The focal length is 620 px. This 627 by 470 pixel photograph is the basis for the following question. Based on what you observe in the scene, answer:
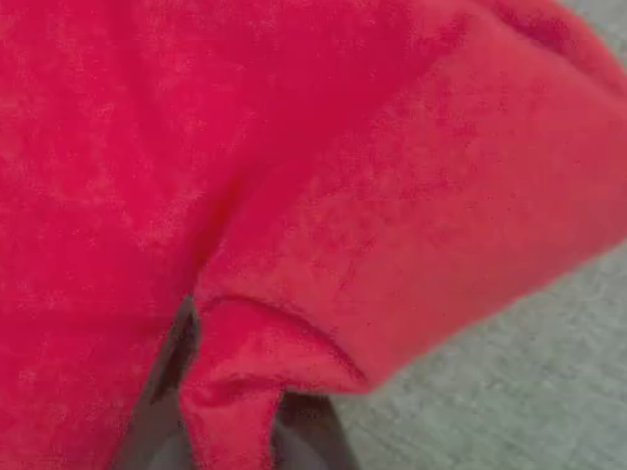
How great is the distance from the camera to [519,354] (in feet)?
0.318

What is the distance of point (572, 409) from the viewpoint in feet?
0.316

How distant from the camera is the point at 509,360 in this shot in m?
0.097

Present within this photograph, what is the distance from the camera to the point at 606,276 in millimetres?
98

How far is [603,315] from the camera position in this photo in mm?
97

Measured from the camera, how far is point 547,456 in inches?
3.78

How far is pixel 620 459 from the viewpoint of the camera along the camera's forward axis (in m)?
0.096

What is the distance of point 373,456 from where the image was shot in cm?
9.6

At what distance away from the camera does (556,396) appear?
96 mm
